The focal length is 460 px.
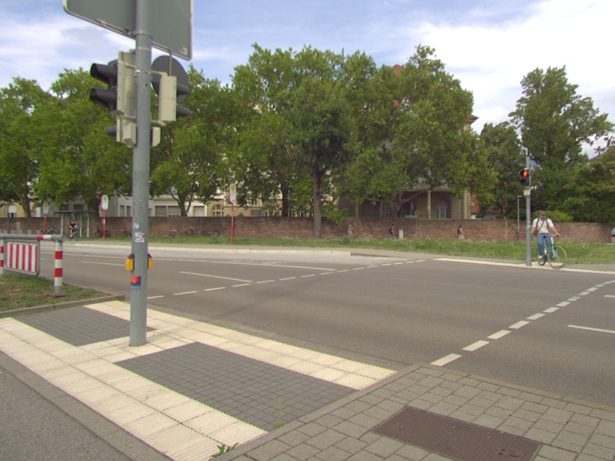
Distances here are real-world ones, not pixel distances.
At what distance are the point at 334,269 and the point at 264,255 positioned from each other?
8579mm

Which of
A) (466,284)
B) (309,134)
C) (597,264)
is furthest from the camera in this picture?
(309,134)

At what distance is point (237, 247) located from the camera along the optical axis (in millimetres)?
27172

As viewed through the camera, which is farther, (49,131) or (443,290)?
(49,131)

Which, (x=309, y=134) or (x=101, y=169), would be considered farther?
(x=101, y=169)

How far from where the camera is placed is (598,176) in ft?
173

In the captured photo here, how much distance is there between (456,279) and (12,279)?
10324mm

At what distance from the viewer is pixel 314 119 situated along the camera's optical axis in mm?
25368

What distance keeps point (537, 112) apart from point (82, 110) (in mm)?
53223

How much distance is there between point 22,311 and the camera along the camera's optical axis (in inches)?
303

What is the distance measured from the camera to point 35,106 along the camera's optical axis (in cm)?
5070

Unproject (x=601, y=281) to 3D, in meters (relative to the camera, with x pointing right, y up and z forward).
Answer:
(7.03, -1.18, 10.83)

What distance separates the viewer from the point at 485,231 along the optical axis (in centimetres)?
4580

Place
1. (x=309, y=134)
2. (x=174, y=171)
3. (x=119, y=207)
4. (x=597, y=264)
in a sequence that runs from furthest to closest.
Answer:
1. (x=119, y=207)
2. (x=174, y=171)
3. (x=309, y=134)
4. (x=597, y=264)

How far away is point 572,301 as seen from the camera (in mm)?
8076

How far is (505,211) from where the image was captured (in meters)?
76.0

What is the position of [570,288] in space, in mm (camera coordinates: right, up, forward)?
(5494, -1177, 9497)

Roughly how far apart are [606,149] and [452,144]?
28.0 m

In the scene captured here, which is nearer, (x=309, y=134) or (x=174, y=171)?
(x=309, y=134)

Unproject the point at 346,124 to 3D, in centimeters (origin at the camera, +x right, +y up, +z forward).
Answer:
(236, 624, 2768)

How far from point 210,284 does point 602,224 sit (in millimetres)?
54939

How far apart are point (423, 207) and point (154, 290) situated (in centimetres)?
5223

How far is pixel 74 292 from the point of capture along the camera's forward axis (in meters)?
8.96
